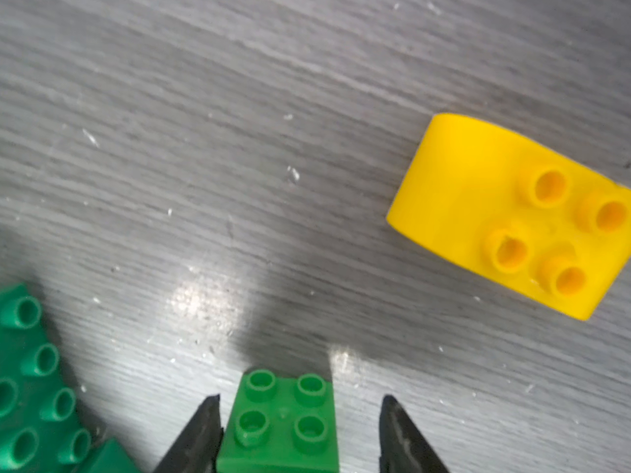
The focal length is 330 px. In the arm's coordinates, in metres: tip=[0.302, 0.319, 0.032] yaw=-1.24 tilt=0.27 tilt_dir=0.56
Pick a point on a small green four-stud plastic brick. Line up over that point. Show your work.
Small green four-stud plastic brick: pixel (281, 435)
Going straight down, the gripper lands at: (308, 411)
Gap right in the picture: about -0.007 m
Gap up in the picture: about 0.000 m
Picture right, in the arm's axes = (cos(yaw), sin(yaw)) = (cos(-1.24), sin(-1.24)) = (0.325, -0.946)
Picture up, in the arm's axes = (-sin(yaw), cos(yaw)) = (0.946, 0.325)
Move = gap right * picture right + gap up * picture up = -0.007 * (0.325, -0.946) + 0.000 * (0.946, 0.325) = (-0.002, 0.007) m
Target = tip + move = (0.302, 0.319) + (-0.002, 0.007) = (0.300, 0.326) m
Distance to move = sqrt((-0.002)^2 + 0.007^2) = 0.007 m
Lined up to begin with (within 0.02 m)? 0.007 < 0.02, so yes
